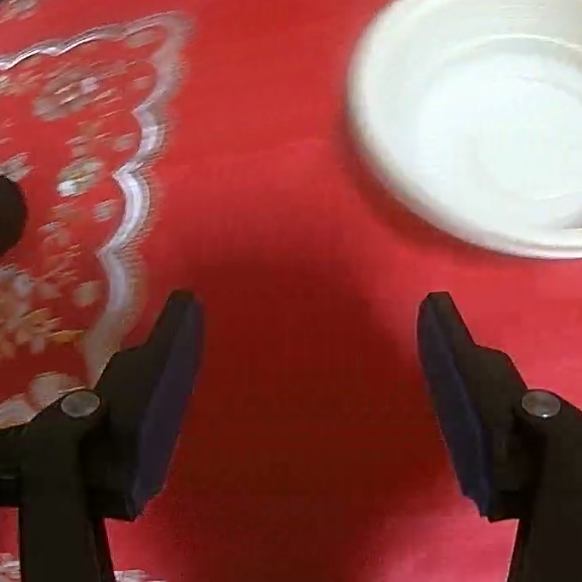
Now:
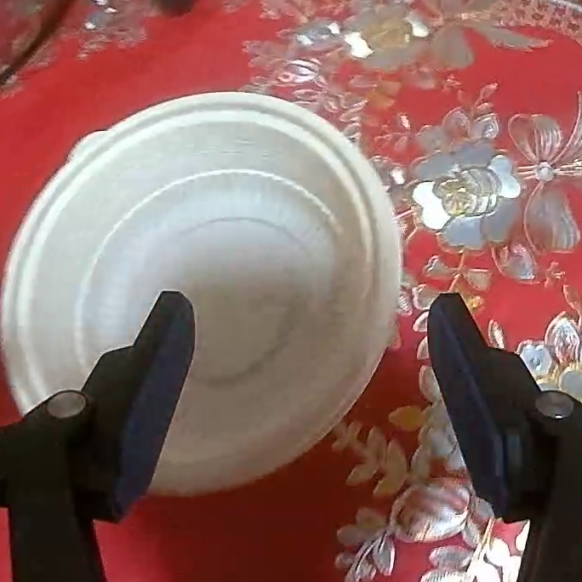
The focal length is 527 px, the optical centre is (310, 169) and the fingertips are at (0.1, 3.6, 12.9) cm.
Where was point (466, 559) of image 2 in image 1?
out of view
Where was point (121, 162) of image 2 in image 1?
[456, 3]
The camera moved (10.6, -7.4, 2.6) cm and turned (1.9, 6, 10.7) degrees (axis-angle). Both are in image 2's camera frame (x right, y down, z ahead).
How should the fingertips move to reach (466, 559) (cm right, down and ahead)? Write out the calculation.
Match in image 1: out of view, so can't triangulate
Estimated depth ~ 12.8 cm
Right of the camera ~ 5.0 cm
Down from the camera ~ 12.4 cm
Offset = (right, down, depth) - fingertips = (5.0, 12.4, 12.8) - (0.1, 3.6, 12.9) = (4.9, 8.8, -0.1) cm
Between the fingers? no
